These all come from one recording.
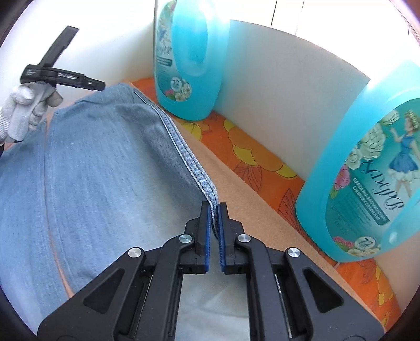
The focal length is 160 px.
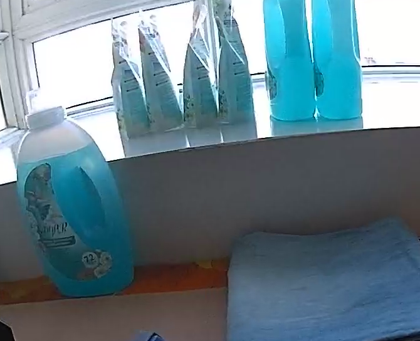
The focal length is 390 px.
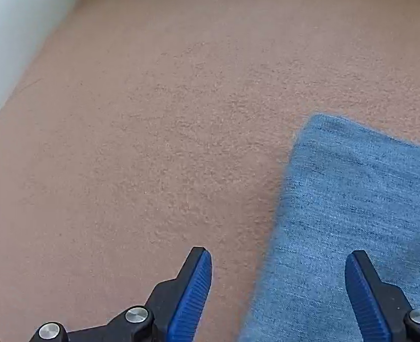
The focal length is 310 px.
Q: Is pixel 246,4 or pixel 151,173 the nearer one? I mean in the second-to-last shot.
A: Pixel 151,173
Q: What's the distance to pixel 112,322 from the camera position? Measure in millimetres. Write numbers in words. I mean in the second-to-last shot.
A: Four hundred eighty-eight millimetres
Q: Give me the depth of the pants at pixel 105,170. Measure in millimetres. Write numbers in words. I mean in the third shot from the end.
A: One hundred eighty-one millimetres
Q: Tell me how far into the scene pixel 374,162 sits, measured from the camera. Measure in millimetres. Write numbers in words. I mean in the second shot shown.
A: Five hundred twenty millimetres
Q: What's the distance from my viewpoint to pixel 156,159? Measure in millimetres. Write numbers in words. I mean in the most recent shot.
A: Two hundred fifty-eight millimetres
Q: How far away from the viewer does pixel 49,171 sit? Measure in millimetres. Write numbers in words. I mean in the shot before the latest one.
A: Five hundred millimetres
